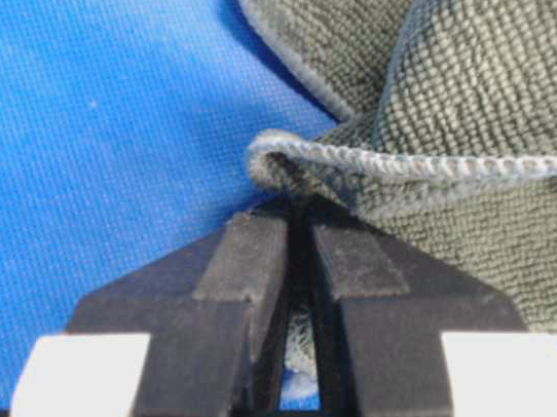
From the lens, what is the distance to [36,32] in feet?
0.471

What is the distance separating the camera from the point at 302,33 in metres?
0.161

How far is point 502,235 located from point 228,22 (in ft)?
0.272

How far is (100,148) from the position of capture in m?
0.144

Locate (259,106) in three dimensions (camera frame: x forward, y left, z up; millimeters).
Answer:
(150, 4, 24)

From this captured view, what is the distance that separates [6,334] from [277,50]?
91 mm

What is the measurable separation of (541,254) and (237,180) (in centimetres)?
7.5

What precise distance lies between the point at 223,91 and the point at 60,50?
0.037 meters

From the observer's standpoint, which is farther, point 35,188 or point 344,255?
point 35,188

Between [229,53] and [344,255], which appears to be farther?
[229,53]

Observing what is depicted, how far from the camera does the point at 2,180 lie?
0.457 feet

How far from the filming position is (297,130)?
152 mm

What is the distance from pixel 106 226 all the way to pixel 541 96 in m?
0.095

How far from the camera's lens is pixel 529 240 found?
0.157 metres

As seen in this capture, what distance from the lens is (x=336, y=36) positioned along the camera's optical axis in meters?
0.160

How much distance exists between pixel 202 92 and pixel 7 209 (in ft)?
0.161

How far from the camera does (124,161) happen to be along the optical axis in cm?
14.4

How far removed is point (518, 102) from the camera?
13.1cm

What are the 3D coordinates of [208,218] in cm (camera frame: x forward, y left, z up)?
(14.6, 1.6, -0.2)

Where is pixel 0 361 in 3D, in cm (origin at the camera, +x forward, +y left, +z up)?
(13.6, 5.7, -3.1)
